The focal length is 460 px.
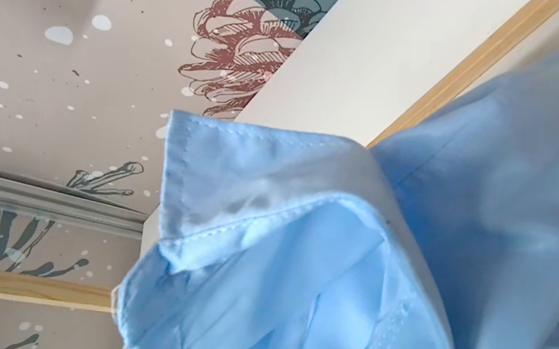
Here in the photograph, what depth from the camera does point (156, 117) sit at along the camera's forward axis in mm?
786

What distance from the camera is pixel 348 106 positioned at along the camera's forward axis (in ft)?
1.537

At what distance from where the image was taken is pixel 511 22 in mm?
309

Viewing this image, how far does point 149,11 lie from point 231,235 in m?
0.550

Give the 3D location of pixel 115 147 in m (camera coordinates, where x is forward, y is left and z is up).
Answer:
(0.843, 0.271, 0.042)

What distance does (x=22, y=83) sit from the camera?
73.1 cm

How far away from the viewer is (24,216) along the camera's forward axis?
2.977 ft

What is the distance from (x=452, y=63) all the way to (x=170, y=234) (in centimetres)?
29.2

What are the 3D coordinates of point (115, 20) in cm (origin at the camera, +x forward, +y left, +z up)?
(64.6, 20.8, 18.7)

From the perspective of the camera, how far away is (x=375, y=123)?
1.388ft

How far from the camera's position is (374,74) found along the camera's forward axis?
1.460 ft

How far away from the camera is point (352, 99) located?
18.37 inches

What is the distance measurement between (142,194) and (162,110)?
0.234 meters
